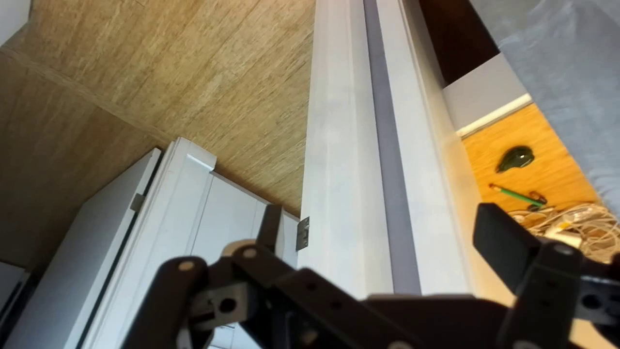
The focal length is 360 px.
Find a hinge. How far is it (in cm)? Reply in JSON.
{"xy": [302, 234], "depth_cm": 61.1}
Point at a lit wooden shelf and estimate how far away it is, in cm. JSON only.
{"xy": [489, 155], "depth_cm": 72.3}
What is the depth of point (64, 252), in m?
2.173
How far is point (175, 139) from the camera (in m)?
1.961
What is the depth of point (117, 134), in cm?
196.1
